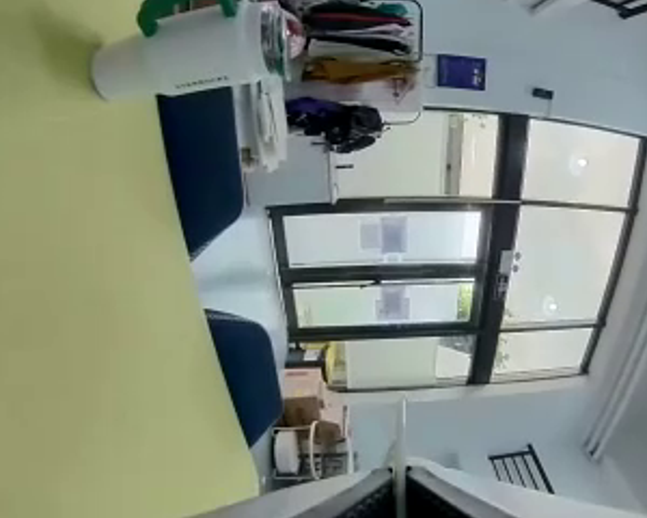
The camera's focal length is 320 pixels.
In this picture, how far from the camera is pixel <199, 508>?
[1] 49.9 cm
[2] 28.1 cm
1
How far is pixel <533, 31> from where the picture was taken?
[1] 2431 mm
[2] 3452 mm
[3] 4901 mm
1
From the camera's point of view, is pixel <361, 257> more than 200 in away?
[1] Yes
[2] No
2
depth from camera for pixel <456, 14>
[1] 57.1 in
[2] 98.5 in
2
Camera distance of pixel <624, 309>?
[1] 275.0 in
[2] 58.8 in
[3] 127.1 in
3
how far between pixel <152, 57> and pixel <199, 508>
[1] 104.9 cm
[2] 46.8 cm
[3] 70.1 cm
3
